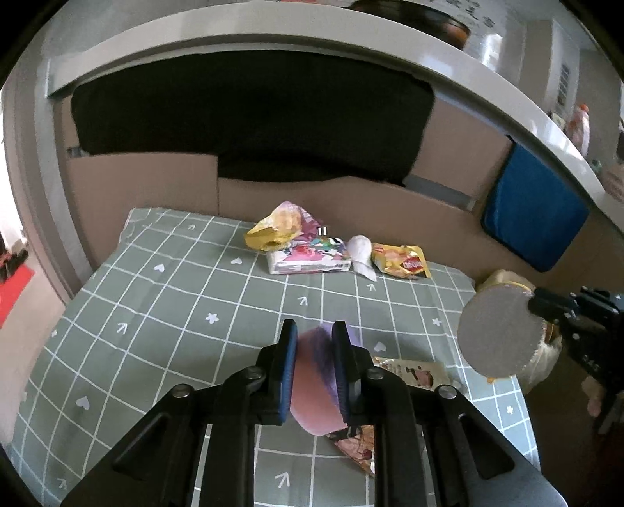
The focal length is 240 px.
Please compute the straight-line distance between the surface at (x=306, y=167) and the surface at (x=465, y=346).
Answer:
31.2 centimeters
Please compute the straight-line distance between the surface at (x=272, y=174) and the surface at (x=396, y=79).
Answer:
22.8 centimeters
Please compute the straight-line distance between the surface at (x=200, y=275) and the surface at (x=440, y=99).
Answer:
41.2 centimeters
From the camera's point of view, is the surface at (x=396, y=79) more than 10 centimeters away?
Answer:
Yes
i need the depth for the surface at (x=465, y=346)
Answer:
21.1 centimeters
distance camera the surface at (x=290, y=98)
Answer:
26.0 centimeters
